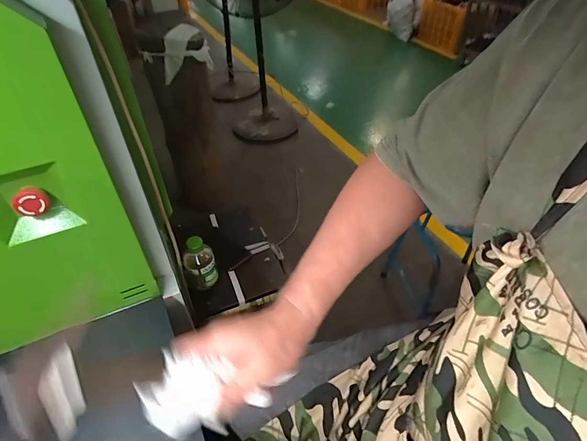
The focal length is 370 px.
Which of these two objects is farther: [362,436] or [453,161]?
[362,436]

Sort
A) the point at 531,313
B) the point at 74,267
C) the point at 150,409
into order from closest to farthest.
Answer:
the point at 531,313 → the point at 150,409 → the point at 74,267

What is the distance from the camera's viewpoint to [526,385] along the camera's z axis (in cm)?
21.4

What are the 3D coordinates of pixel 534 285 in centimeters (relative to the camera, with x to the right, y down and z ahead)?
(14.6, 3.9, 22.6)

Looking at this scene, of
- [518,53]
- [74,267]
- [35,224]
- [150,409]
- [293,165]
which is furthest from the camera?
[293,165]

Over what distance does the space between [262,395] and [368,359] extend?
8.16 inches

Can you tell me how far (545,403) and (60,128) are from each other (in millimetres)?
512

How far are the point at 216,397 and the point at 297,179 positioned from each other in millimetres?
1851

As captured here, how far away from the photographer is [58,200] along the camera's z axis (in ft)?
1.622

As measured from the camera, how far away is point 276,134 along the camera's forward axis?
87.60 inches

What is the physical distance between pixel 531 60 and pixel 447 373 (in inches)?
9.30

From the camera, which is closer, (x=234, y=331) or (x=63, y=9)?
(x=234, y=331)

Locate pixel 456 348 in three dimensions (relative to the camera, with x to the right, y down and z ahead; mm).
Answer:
(126, 99, 291)

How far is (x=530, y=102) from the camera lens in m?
0.252

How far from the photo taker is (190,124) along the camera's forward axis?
4.983 feet

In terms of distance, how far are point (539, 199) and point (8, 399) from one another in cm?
38.4

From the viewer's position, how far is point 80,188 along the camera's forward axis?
50.0cm

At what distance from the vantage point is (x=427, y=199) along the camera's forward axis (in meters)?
0.416

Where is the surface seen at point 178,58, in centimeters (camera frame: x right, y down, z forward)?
(-42.1, -59.2, 137.4)

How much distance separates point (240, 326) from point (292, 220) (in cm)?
183.7

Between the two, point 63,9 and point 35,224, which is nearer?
point 63,9

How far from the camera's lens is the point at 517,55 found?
26.0 centimetres

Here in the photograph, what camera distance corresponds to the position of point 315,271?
0.391 m
